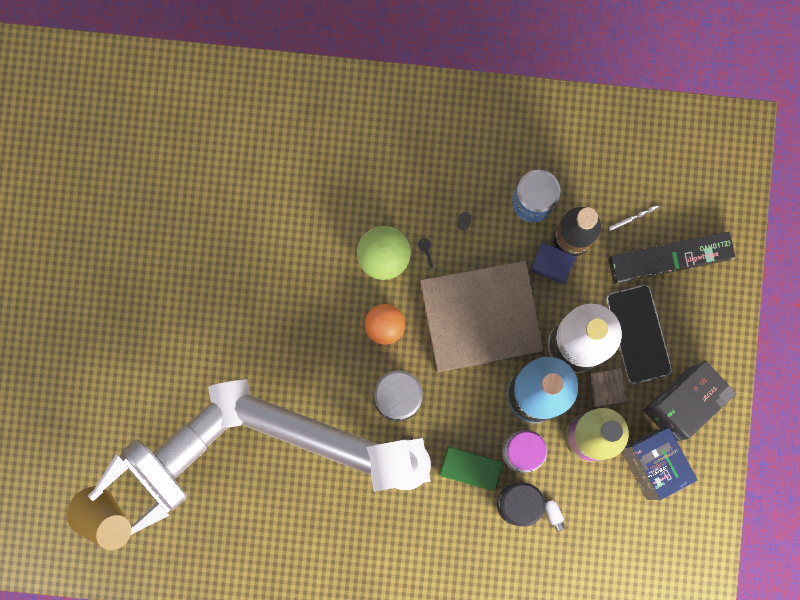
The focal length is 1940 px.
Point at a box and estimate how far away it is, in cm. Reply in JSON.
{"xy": [658, 464], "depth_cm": 289.6}
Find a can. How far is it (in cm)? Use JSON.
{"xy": [398, 396], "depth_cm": 294.4}
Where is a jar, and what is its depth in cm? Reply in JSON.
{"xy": [524, 451], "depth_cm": 295.3}
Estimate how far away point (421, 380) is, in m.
3.057
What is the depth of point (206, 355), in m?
3.056
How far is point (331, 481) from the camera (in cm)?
304.0
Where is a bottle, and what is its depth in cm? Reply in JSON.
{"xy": [542, 390], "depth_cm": 276.8}
